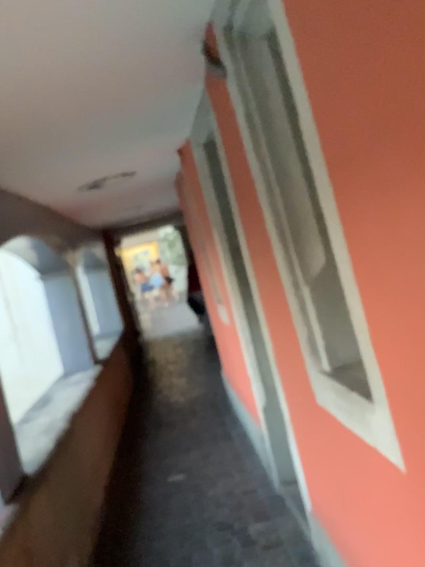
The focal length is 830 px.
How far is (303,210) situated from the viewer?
2223 millimetres

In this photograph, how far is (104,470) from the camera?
4.87 meters

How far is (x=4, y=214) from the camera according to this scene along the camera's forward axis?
437 centimetres

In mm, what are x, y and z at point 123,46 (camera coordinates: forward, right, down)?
(2401, -254, -671)

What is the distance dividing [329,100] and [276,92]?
0.67m

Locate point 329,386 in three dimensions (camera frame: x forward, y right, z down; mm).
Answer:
(2284, 323, 284)

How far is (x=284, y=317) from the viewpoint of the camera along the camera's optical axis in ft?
8.59

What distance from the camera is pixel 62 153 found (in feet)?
12.7

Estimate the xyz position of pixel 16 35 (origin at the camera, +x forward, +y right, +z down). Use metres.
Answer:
(2.02, -0.47, -0.60)

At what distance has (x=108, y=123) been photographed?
134 inches

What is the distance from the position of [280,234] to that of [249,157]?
0.84ft

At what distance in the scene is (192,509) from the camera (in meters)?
4.41

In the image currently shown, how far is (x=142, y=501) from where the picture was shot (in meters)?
4.67

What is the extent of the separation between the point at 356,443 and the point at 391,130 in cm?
113

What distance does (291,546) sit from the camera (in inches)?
144
